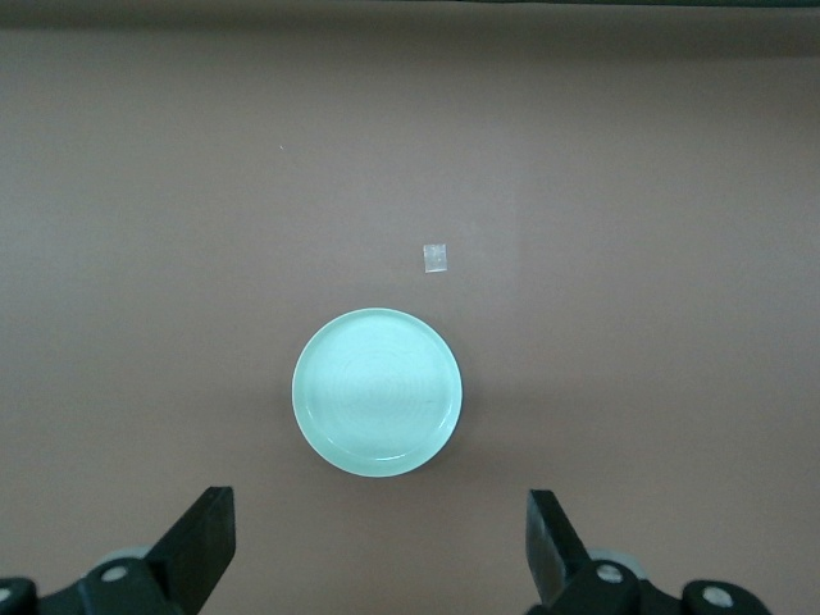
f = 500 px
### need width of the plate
roughly 18.6 cm

